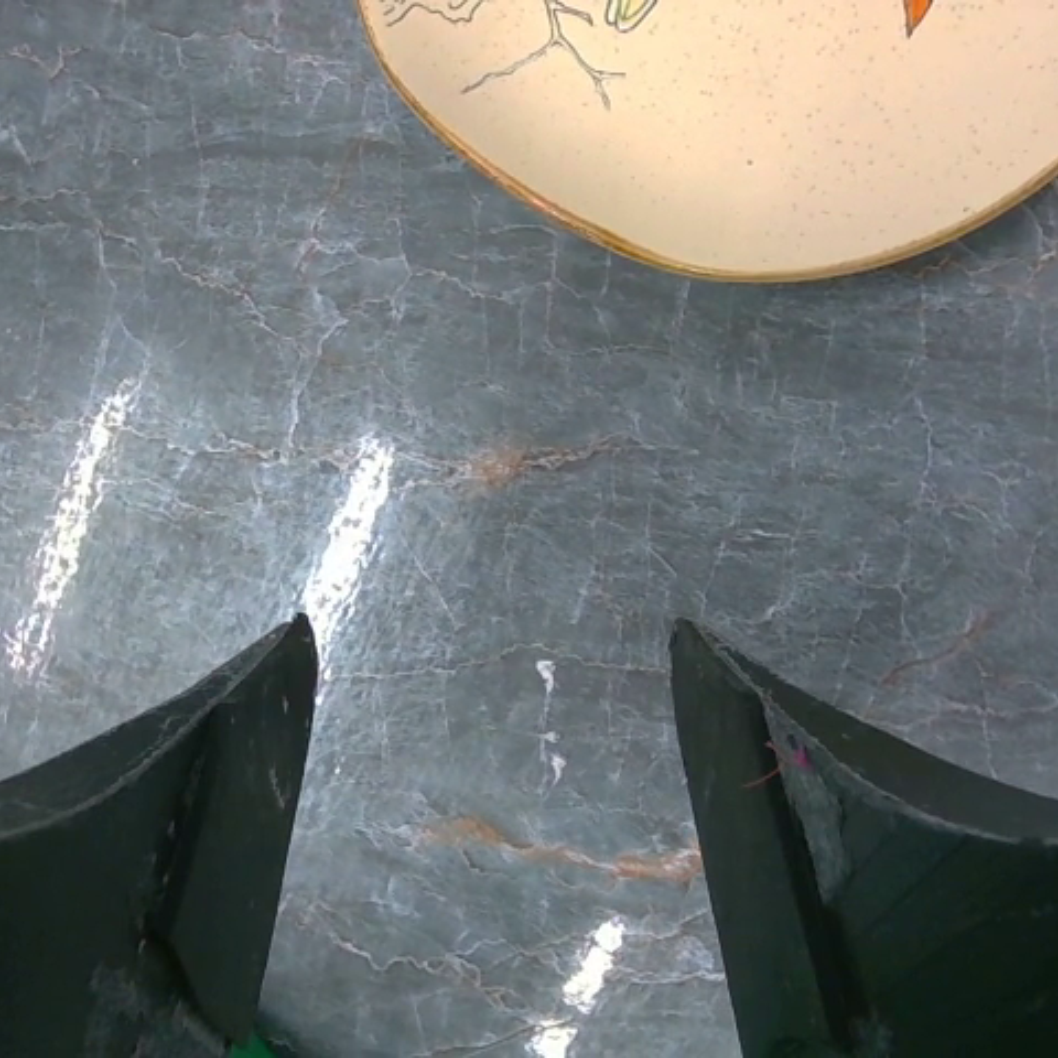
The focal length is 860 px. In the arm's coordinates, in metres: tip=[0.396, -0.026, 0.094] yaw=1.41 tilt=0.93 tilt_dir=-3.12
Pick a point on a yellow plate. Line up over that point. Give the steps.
Yellow plate: at (715, 137)
Where the gripper would land: (567, 623)
Gap right in the image ≈ 0.040 m
Gap up in the image ≈ 0.118 m
Image right, in the arm's axes = (cos(yaw), sin(yaw)) = (cos(1.41), sin(1.41)) = (0.160, 0.987)
Image up, in the arm's axes = (-sin(yaw), cos(yaw)) = (-0.987, 0.160)
Move = gap right × image right + gap up × image up = 0.040 × (0.160, 0.987) + 0.118 × (-0.987, 0.160) = (-0.110, 0.058) m
Goal = tip + move = (0.396, -0.026) + (-0.110, 0.058) = (0.286, 0.032) m
Length of the move = √((-0.110)² + 0.058²) = 0.124 m
Lined up before the move (within 0.02 m)? 0.124 ≥ 0.02, so no
